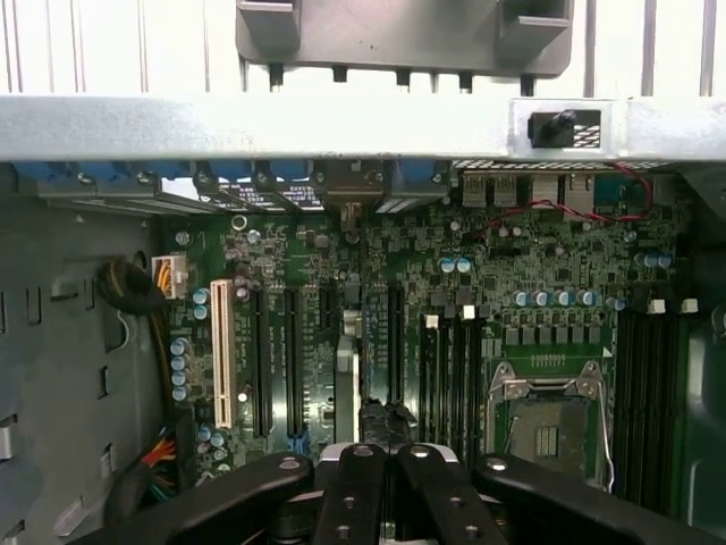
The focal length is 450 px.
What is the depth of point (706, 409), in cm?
27.4
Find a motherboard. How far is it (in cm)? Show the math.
Position in the image: (467, 309)
Edge pixels: (169, 320), (617, 332)
Apparent span = √((617 − 169)² + (332 − 320)²) = 448 px
Physical span ≈ 27.5 cm
Distance = focal length × physical span ÷ apparent span = 450 × 27.5 ÷ 448 = 27.6 cm
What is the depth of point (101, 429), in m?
0.207
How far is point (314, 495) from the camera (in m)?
0.094
